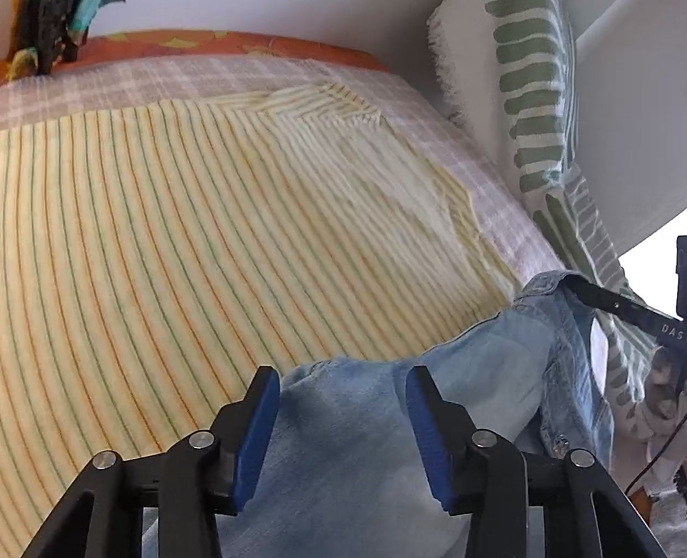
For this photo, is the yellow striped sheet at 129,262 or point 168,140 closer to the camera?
The yellow striped sheet at 129,262.
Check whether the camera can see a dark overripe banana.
No.
